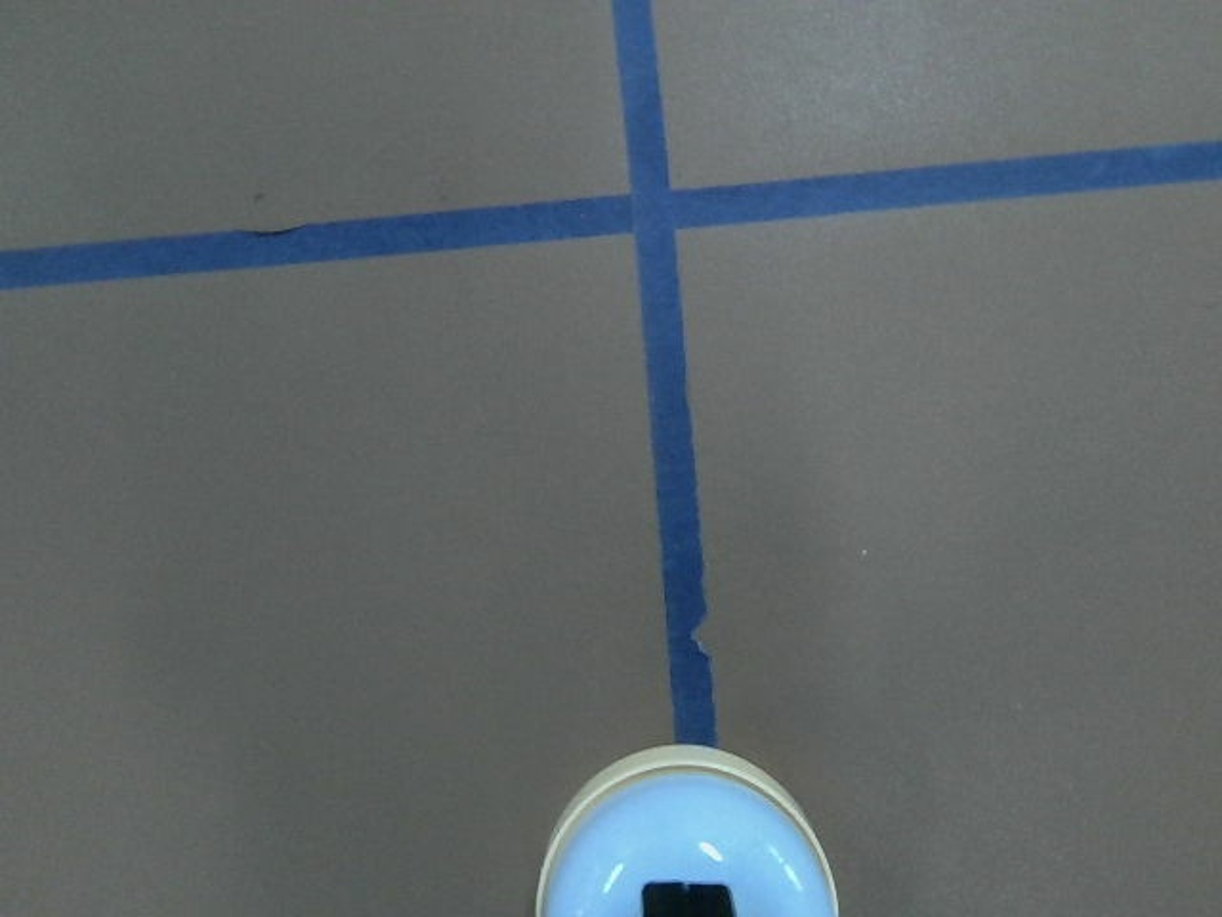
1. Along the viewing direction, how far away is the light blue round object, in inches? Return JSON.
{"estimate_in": 7.0}
